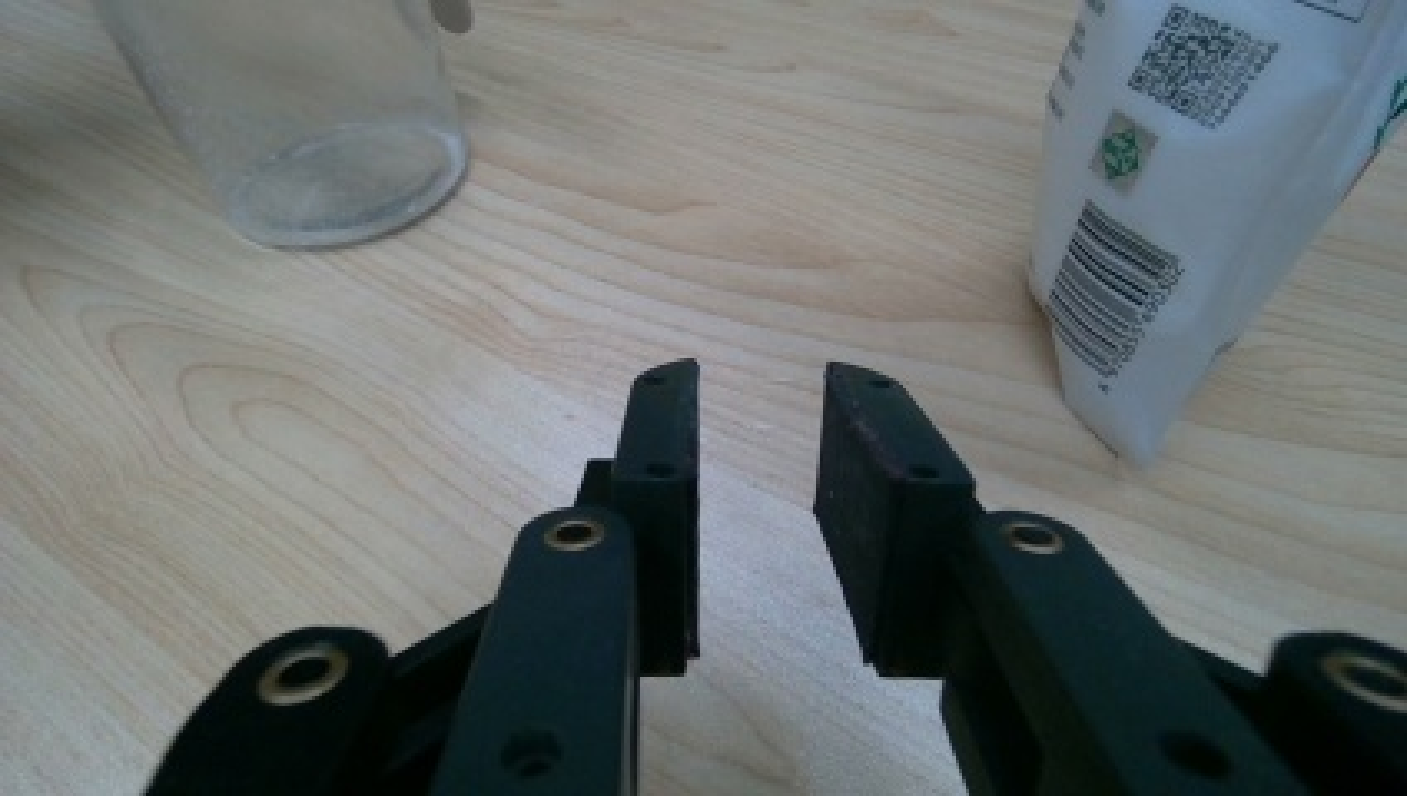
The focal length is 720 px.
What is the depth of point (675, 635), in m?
0.081
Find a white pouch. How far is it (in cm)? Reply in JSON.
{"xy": [1229, 101], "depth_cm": 12.2}
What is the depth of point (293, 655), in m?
0.060
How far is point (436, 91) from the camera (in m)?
0.211
